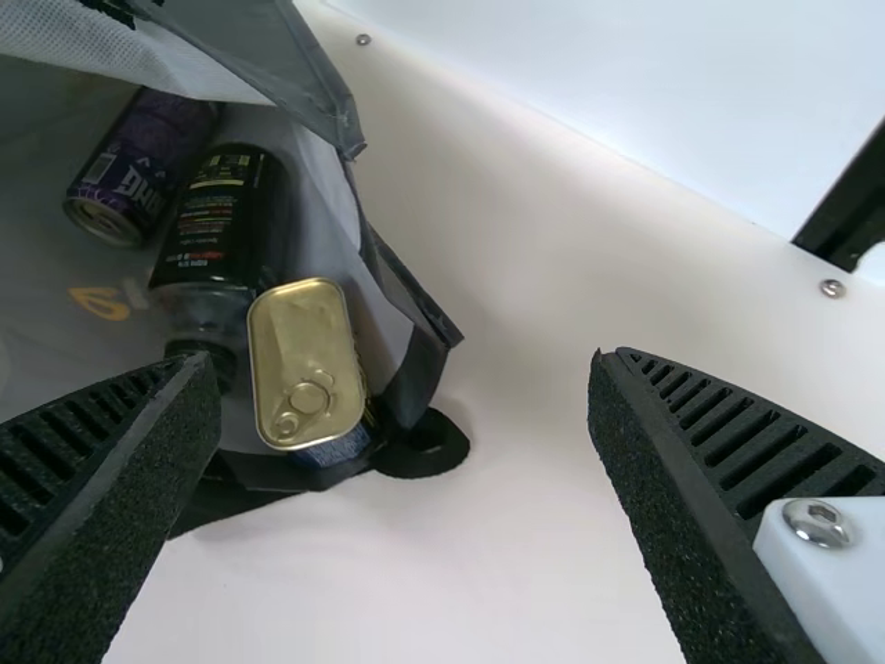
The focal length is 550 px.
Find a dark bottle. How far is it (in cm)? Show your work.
Pixel: (223, 255)
Endpoints: (164, 239), (275, 283)
Apparent size = √((275 - 164)² + (283 - 239)²) = 119 px
Actual size ≈ 6.9 cm
Depth = focal length · actual size / apparent size = 550 · 6.9 / 119 = 31.9 cm
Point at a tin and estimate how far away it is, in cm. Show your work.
Pixel: (309, 390)
Endpoints: (252, 376), (356, 352)
Apparent size = √((356 - 252)² + (376 - 352)²) = 107 px
Actual size ≈ 5.6 cm
Depth = focal length · actual size / apparent size = 550 · 5.6 / 107 = 28.8 cm
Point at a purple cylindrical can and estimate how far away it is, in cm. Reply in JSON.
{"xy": [118, 197], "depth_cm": 35.7}
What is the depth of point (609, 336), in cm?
33.5
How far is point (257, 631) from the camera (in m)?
0.27
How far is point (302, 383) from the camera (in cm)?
28.3
